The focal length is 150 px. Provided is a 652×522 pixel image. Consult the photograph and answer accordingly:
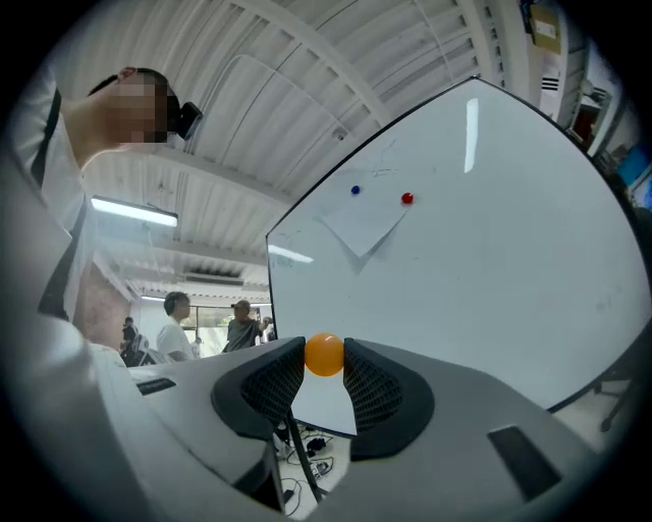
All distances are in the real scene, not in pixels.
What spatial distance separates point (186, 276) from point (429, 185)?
4.238m

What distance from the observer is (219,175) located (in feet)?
4.302

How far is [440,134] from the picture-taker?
1.014 feet

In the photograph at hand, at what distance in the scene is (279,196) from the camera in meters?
1.875

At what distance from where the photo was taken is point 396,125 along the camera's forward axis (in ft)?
1.334

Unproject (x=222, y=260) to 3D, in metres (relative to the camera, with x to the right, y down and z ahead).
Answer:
(-2.044, 0.021, 2.675)

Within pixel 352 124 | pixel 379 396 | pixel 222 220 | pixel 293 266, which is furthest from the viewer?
pixel 222 220

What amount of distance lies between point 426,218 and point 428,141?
0.834ft

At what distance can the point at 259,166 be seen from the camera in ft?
4.990

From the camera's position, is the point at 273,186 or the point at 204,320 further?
the point at 204,320

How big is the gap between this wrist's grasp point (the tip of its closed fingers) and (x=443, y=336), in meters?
0.315

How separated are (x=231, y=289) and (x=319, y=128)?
13.748ft

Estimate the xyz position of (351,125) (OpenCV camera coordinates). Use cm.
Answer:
(26.9, -143.1, 133.0)

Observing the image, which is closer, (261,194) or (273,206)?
(261,194)

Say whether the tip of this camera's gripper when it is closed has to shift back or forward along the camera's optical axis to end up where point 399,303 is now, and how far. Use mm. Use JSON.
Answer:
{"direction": "forward", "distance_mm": 229}

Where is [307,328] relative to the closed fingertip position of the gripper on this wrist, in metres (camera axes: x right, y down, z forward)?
(-0.062, 0.191, 0.403)

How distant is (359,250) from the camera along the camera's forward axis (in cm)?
43.3

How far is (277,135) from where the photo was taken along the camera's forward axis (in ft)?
4.140

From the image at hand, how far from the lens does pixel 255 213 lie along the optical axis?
214.4cm

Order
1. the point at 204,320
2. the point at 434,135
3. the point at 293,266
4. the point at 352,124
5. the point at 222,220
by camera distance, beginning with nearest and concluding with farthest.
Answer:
the point at 434,135 < the point at 293,266 < the point at 352,124 < the point at 222,220 < the point at 204,320

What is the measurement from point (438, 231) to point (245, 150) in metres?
1.839

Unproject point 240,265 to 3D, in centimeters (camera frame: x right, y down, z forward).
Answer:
(-202.0, 14.5, 333.3)

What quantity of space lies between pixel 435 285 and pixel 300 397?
0.601 meters

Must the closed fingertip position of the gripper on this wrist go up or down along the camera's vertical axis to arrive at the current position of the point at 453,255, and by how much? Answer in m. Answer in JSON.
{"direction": "up", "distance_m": 0.062}

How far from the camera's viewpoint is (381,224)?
401 millimetres

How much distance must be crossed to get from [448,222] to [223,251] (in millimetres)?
3334

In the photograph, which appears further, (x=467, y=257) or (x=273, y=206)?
(x=273, y=206)
